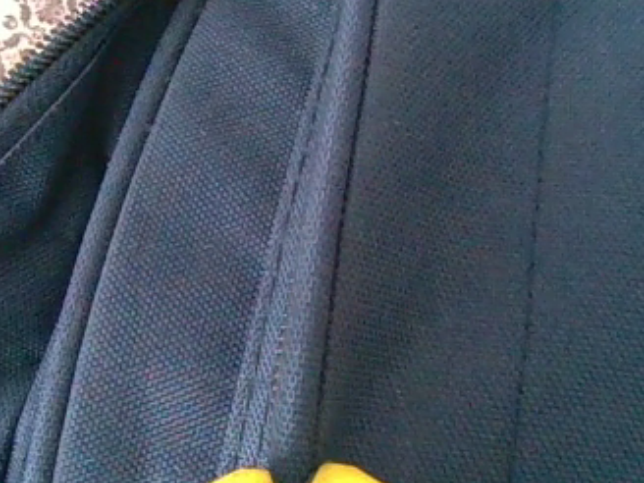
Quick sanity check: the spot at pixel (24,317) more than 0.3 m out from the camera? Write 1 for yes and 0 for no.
0
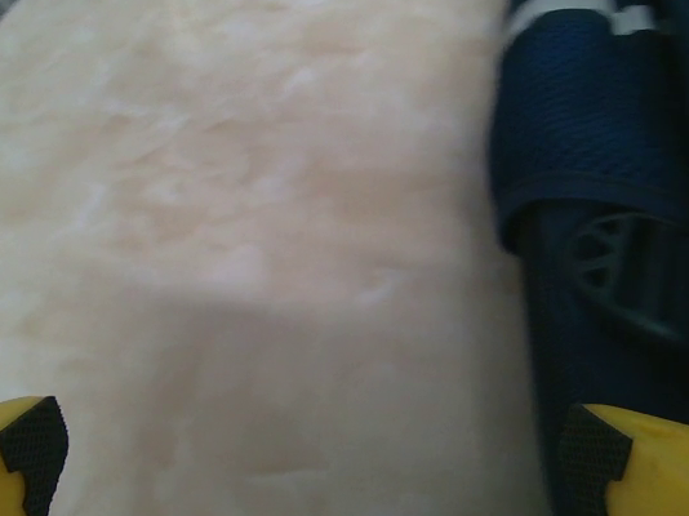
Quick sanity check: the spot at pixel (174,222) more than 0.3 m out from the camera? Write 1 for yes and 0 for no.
0
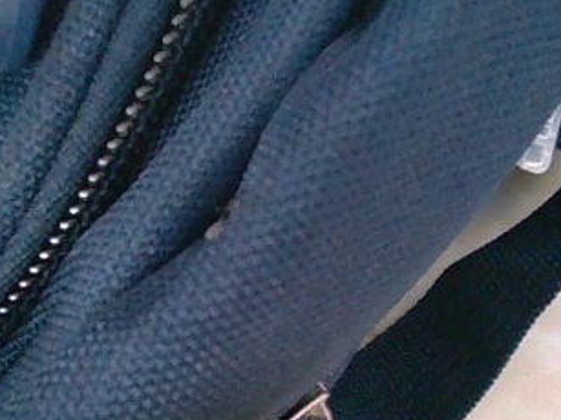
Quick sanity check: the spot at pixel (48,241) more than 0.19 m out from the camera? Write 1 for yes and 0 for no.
0
